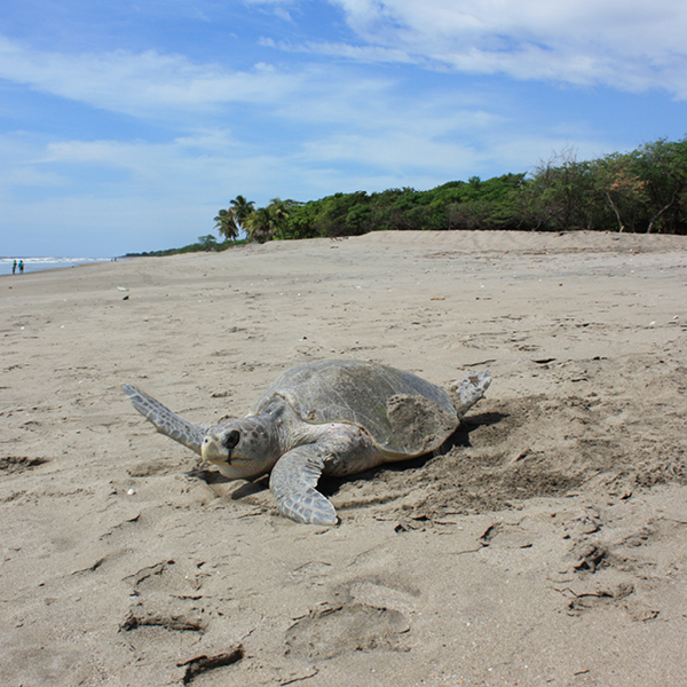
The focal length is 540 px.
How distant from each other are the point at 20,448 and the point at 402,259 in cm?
1473

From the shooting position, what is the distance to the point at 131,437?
3746 millimetres

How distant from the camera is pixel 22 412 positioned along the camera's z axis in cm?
426

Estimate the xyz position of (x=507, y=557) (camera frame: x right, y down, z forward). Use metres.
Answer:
(0.65, 0.84, 2.11)

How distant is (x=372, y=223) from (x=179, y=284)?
3479 centimetres

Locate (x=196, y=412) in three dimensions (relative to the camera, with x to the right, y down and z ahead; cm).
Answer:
(-114, 54, 417)

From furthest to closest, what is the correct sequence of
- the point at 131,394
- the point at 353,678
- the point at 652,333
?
1. the point at 652,333
2. the point at 131,394
3. the point at 353,678

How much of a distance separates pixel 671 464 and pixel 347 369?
1.91m

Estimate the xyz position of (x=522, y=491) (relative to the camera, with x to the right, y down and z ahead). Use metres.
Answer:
(0.90, 0.74, 2.69)

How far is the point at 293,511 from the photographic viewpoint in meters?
2.59

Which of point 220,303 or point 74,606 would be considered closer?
point 74,606

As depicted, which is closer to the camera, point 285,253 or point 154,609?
point 154,609

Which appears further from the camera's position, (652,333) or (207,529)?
(652,333)

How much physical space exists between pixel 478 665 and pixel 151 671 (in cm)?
98

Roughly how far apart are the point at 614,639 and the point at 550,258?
15.0 metres

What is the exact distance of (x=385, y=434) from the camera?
10.5 ft

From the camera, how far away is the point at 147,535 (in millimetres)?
2486

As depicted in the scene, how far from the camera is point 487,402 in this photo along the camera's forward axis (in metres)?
4.14

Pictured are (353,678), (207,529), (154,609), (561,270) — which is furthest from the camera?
(561,270)

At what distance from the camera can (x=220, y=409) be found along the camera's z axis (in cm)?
425

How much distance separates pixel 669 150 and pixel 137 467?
33834mm

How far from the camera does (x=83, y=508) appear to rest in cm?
273

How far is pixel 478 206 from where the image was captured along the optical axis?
37.3m
